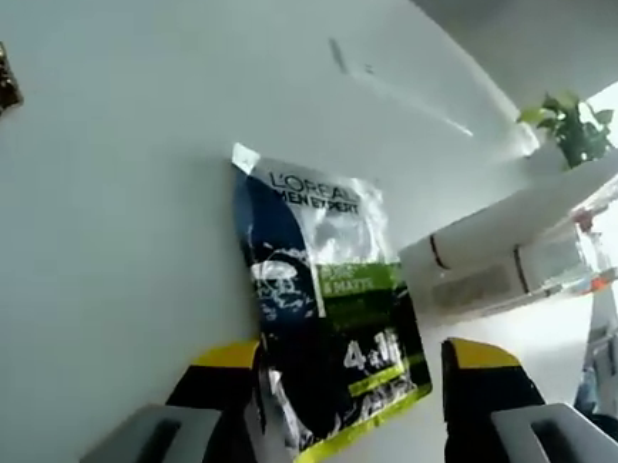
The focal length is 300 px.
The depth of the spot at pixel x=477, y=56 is 79.0 in.
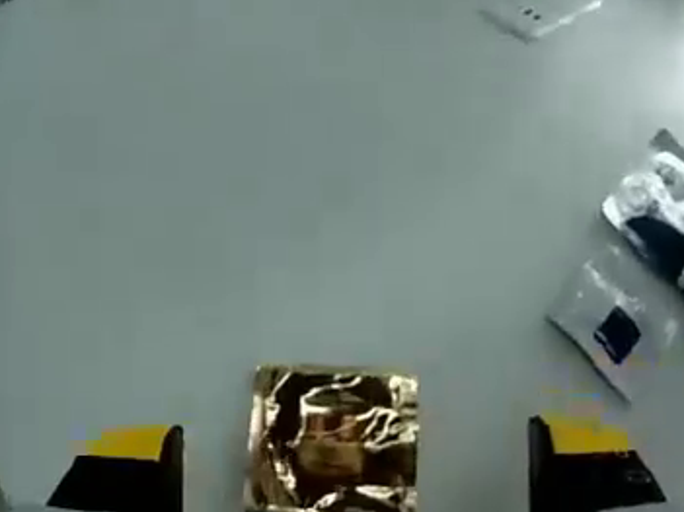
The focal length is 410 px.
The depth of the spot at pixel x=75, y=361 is 6.1 in.
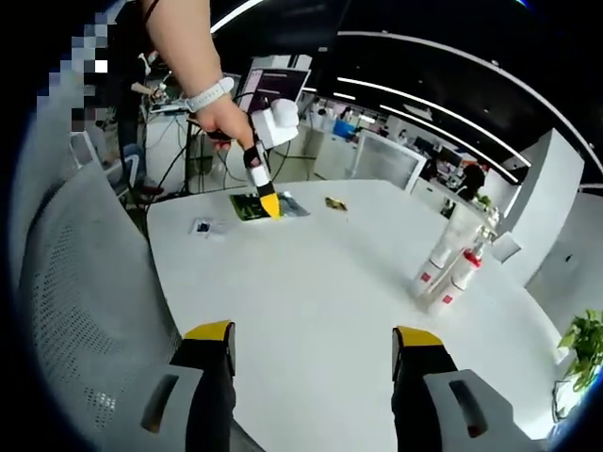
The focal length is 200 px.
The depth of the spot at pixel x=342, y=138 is 100.6 in.
